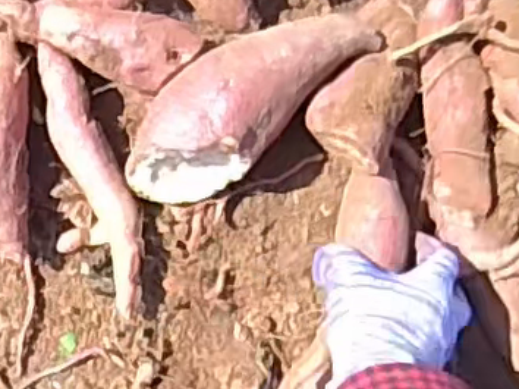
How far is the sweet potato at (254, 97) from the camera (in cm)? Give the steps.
Endpoints: (144, 200), (341, 11)
Physical span: about 17.6 cm
Apparent span = sqrt((341 - 144)^2 + (200 - 11)^2) = 273 px
Focal length: about 860 px
Depth = focal length * physical span / apparent span = 860 * 17.6 / 273 = 55.4 cm
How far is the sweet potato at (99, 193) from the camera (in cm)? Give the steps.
Endpoints: (37, 44), (137, 298)
Physical span: about 18.0 cm
Apparent span = sqrt((137 - 37)^2 + (298 - 44)^2) = 273 px
Depth = focal length * physical span / apparent span = 860 * 18.0 / 273 = 56.7 cm
